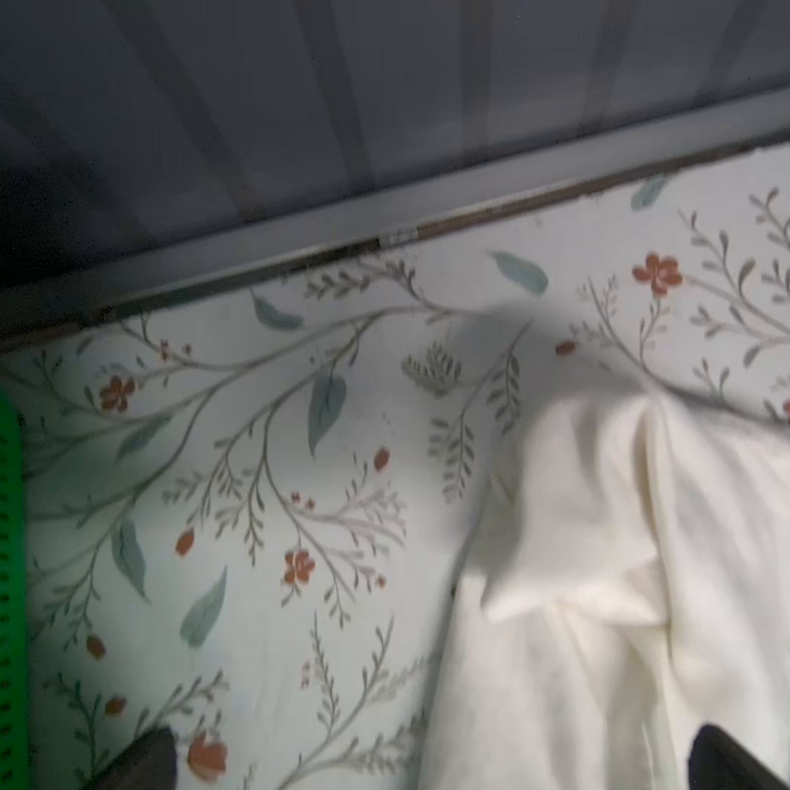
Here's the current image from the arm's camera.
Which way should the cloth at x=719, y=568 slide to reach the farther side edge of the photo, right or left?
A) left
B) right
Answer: A) left
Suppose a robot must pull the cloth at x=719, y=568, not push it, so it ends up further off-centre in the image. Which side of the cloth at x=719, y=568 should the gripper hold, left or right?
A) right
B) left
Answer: A) right
